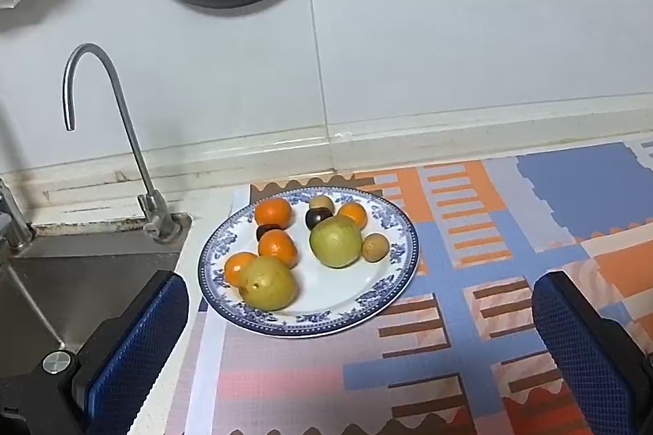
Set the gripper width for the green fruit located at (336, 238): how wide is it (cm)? 4.7 centimetres
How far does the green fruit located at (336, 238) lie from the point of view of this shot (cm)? 37.7 centimetres
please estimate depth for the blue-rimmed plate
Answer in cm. 35.8 centimetres
